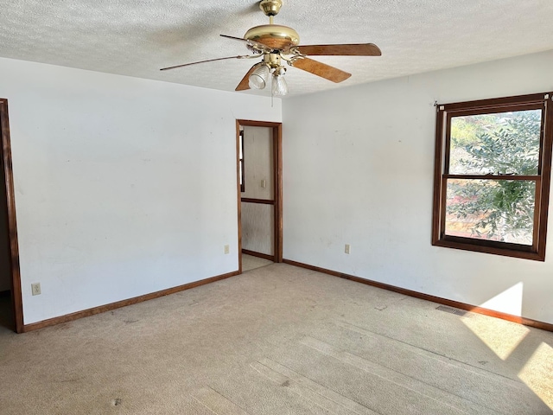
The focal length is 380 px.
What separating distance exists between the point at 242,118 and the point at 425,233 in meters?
2.51

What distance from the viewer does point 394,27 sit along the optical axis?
2.39 meters

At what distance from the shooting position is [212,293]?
4.12 metres

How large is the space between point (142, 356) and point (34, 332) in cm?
114

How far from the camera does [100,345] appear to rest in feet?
9.72

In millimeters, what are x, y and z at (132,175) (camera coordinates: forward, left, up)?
(3770, 1443, 325)

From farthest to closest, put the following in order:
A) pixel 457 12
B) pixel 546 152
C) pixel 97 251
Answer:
pixel 97 251 > pixel 546 152 > pixel 457 12

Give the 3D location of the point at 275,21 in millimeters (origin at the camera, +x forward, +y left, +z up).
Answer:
(2264, 8, 1121)

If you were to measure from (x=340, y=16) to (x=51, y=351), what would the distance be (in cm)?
311

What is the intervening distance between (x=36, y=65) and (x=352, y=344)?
343 centimetres

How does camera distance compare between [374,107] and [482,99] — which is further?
[374,107]

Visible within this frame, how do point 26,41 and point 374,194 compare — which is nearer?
point 26,41

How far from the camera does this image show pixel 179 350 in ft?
9.40

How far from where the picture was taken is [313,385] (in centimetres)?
240

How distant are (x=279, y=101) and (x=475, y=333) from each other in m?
3.57

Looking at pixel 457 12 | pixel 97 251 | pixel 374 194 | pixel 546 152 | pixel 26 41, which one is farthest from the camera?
pixel 374 194

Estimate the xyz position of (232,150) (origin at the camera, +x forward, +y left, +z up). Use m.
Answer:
(4.59, 0.54, 0.69)

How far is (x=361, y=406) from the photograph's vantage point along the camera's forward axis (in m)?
2.19

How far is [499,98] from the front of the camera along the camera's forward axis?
127 inches

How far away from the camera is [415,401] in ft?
7.30

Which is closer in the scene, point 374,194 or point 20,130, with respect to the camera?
point 20,130

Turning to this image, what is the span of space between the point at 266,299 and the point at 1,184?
107 inches

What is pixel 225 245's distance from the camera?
15.3 ft
